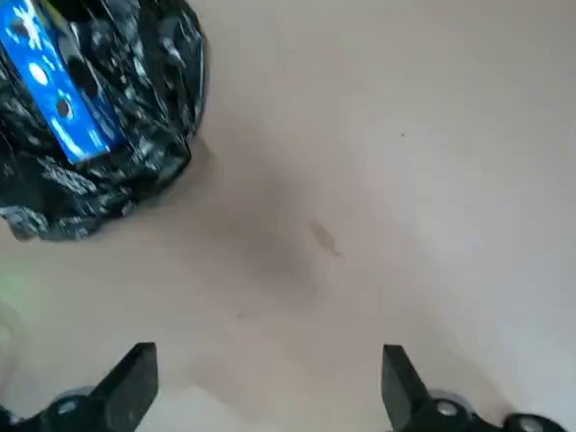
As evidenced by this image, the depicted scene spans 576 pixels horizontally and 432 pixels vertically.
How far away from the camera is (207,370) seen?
71.3cm

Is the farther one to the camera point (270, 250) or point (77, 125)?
point (270, 250)

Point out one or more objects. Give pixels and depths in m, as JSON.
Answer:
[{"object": "black bag", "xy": [124, 152], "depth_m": 0.515}]

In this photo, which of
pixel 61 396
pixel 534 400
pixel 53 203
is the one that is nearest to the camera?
pixel 53 203

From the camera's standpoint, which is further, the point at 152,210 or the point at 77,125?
the point at 152,210

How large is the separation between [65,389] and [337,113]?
713 mm

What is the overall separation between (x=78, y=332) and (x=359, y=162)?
56.2 centimetres

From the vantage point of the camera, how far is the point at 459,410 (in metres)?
0.093

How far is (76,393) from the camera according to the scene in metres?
0.730

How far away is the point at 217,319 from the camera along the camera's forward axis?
66.2cm

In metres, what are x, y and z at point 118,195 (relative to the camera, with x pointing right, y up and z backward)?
(-0.231, 0.028, -0.522)

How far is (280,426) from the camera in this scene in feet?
2.581

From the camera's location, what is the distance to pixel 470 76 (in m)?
0.507

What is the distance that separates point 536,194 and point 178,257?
0.566m

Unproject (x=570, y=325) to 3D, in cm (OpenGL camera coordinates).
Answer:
(52.8, -20.4, -69.6)

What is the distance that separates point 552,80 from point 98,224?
649 mm

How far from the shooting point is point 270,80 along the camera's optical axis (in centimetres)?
50.2

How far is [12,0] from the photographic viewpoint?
410mm
